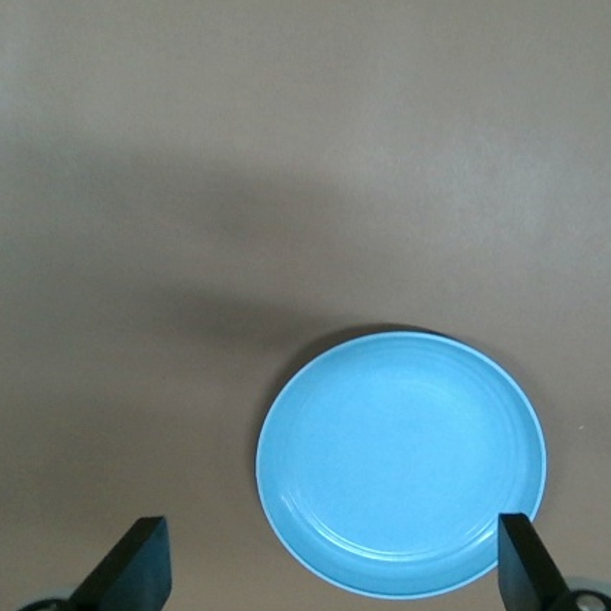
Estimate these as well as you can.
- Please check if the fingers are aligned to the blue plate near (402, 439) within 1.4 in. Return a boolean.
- false
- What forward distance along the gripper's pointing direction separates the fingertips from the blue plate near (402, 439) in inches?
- about 9.0 in
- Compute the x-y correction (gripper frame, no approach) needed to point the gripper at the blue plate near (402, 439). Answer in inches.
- right: 1.4 in, down: 2.1 in
